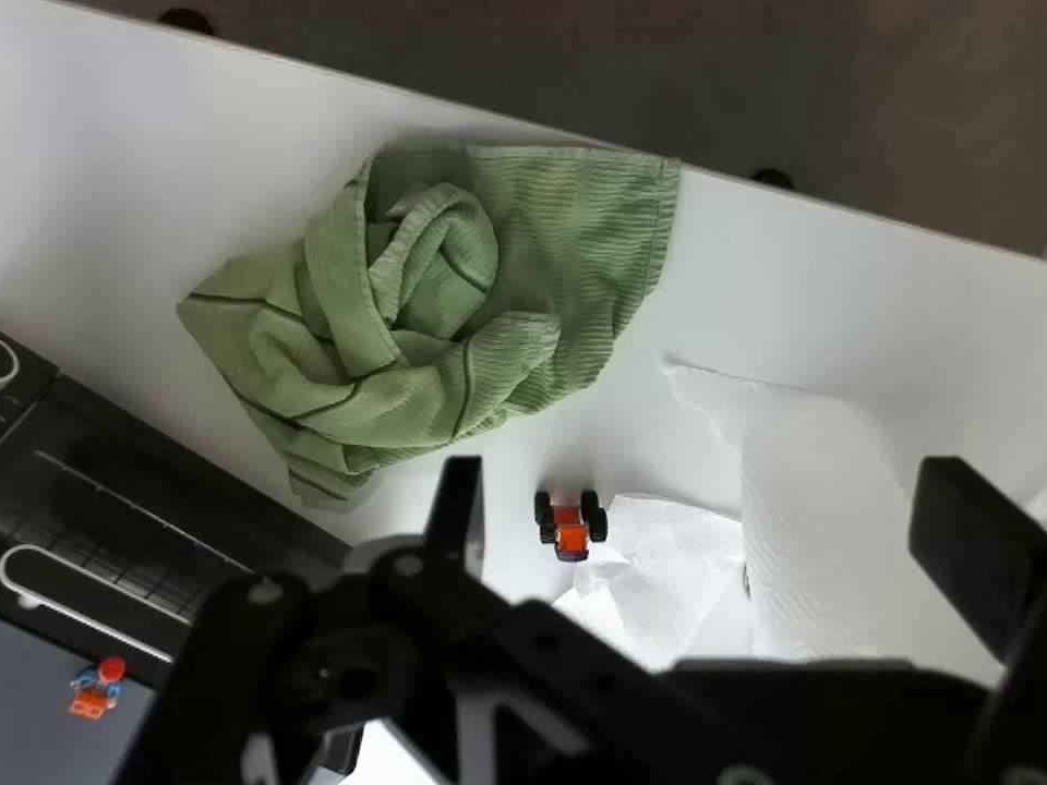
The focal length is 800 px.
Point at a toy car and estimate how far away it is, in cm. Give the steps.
Location: (572, 524)
Opposite edges: (538, 526), (607, 524)
Size in the image = sqrt((607 - 538)^2 + (526 - 524)^2) = 69 px
Real size ≈ 5.4 cm
Distance from the camera = focal length * real size / size in the image = 800 * 5.4 / 69 = 62.6 cm
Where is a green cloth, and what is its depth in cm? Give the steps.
Location: (397, 330)
Opposite edges: (255, 422), (651, 156)
Size in the image = sqrt((651 - 255)^2 + (422 - 156)^2) = 477 px
Real size ≈ 33.7 cm
Distance from the camera = focal length * real size / size in the image = 800 * 33.7 / 477 = 56.5 cm
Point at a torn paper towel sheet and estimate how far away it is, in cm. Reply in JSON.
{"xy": [847, 601], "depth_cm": 59.2}
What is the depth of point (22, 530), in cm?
46.7
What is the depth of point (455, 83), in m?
1.238
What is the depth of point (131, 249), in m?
0.542
